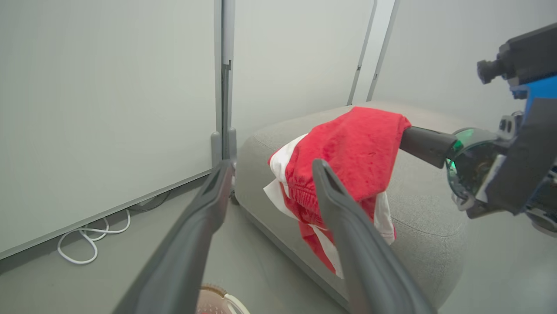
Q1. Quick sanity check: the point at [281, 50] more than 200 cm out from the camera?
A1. No.

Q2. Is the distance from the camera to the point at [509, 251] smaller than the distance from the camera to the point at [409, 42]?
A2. Yes.

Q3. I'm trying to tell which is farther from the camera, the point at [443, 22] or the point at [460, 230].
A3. The point at [443, 22].

